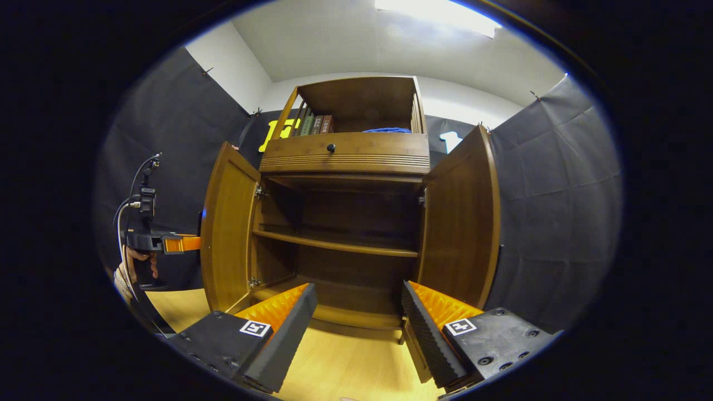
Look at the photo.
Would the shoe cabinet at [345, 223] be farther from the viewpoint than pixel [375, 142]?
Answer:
Yes.
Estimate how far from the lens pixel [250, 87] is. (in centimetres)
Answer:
145.5 centimeters.
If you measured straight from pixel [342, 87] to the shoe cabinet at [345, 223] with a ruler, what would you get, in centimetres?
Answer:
78.8 centimeters.
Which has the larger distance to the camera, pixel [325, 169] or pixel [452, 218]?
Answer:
Pixel [325, 169].
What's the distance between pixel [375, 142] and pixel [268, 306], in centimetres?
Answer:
51.8 centimeters.
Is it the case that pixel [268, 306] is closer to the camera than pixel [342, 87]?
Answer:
Yes.
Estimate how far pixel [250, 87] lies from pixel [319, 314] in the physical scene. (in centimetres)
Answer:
261.2 centimeters.
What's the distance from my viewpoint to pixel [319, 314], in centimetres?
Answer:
56.4 centimeters.
